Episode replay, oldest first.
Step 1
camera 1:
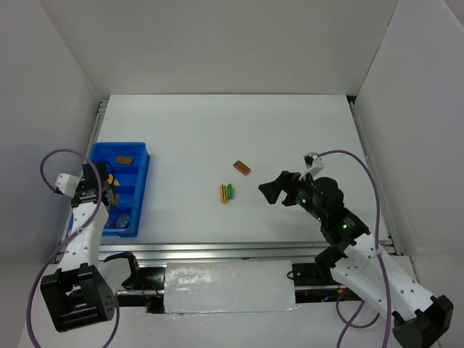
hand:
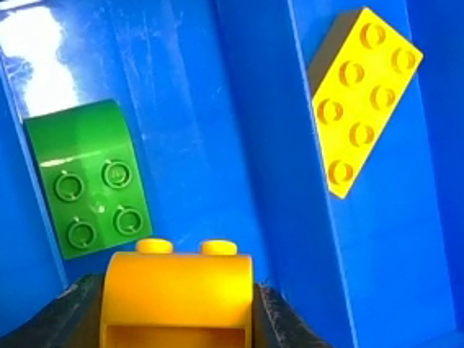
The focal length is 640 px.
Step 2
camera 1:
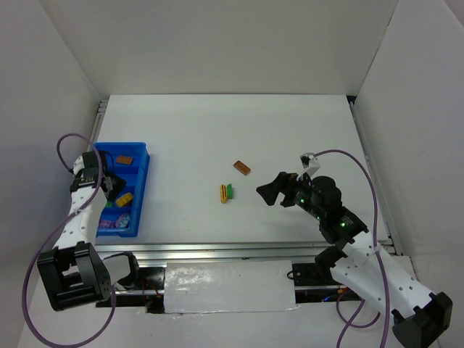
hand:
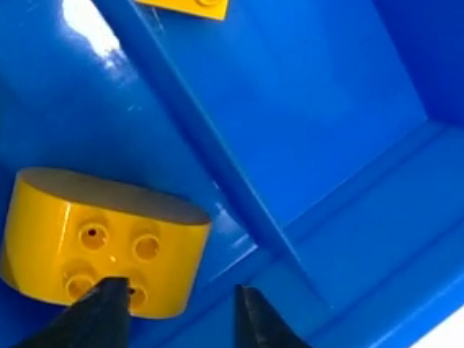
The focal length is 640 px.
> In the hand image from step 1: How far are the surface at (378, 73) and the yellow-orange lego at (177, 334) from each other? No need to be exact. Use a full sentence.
The Euclidean distance from the surface at (378, 73) to the yellow-orange lego at (177, 334) measures 6 inches.
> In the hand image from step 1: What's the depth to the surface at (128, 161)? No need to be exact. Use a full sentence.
Relative to the camera, the surface at (128, 161) sits at a depth of 8 inches.
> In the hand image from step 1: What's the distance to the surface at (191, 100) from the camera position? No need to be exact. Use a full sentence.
The surface at (191, 100) appears at a camera distance of 9 inches.
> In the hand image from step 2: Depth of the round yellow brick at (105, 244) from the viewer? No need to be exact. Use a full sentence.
The camera's distance to the round yellow brick at (105, 244) comes out to 7 inches.
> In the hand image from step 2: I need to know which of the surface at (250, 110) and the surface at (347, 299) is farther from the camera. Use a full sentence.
For the surface at (250, 110) versus the surface at (347, 299), the deeper object is the surface at (250, 110).
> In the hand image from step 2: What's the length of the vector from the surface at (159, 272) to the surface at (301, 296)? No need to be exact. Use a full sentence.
The Euclidean distance from the surface at (159, 272) to the surface at (301, 296) measures 2 inches.
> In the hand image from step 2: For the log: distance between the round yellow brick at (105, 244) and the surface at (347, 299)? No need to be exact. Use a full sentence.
Going straight from the round yellow brick at (105, 244) to the surface at (347, 299) covers 3 inches.
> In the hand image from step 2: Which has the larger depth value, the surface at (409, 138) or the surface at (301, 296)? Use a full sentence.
Of the surface at (409, 138) and the surface at (301, 296), the more distant from the viewpoint is the surface at (409, 138).
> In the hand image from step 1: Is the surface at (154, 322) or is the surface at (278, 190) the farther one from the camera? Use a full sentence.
Comparing the surface at (154, 322) with the surface at (278, 190), the object at greater depth is the surface at (278, 190).
